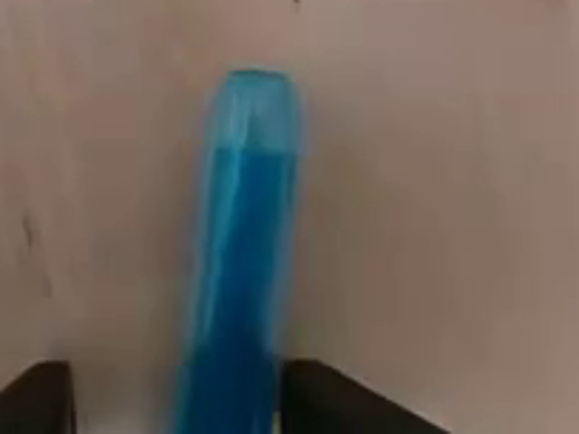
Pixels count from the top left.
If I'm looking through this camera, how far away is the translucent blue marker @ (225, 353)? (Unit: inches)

4.1 inches.

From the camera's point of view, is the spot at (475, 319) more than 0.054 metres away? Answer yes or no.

Yes.

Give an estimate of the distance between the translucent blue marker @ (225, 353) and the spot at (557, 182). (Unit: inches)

1.7 inches.

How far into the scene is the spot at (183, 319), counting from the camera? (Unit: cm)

10.6 centimetres.

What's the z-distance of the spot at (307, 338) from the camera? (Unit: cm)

11.1 centimetres.

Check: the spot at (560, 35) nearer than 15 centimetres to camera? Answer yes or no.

Yes.

